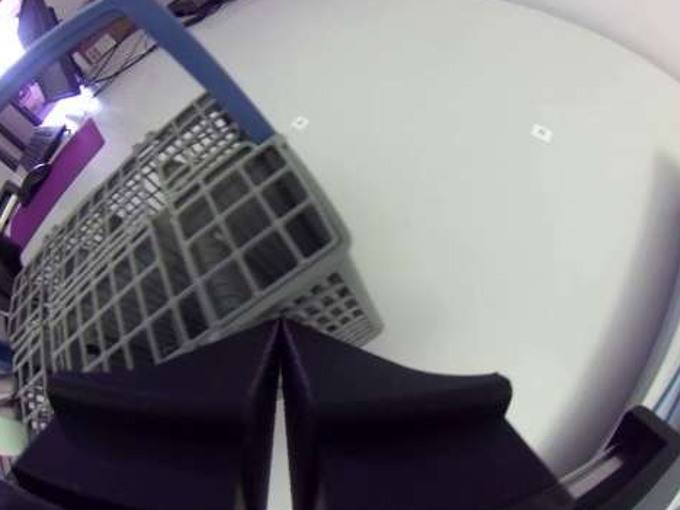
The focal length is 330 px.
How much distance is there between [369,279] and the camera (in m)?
0.224

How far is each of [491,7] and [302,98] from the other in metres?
0.318

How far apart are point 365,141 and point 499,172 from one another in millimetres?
119

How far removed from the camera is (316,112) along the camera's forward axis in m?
0.318

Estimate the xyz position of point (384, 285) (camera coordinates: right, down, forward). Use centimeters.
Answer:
(3.0, 2.0, 21.9)

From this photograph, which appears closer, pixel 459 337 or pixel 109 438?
pixel 109 438

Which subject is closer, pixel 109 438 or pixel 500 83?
pixel 109 438

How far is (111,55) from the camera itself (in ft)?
2.867

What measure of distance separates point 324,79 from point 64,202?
1.602 feet

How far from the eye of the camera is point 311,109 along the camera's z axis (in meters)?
0.321

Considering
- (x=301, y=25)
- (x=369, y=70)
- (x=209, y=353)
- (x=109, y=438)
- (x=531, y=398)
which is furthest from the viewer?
(x=301, y=25)

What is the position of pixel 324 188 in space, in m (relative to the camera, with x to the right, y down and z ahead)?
(-0.012, -0.055, 0.270)

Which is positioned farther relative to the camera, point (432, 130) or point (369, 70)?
point (369, 70)

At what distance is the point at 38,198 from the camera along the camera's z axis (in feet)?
1.612

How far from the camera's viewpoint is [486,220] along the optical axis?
0.716ft

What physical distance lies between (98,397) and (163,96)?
58.7cm

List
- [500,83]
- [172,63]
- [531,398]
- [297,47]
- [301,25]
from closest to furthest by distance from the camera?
[531,398]
[500,83]
[297,47]
[301,25]
[172,63]

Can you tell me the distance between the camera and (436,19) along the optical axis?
34.6 cm

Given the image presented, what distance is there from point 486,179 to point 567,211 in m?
0.070

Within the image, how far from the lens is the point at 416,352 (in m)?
0.194

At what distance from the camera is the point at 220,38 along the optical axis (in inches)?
20.28

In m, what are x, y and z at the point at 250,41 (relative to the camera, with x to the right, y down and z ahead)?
(-0.137, -0.361, 0.458)

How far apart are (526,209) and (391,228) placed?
0.104 meters
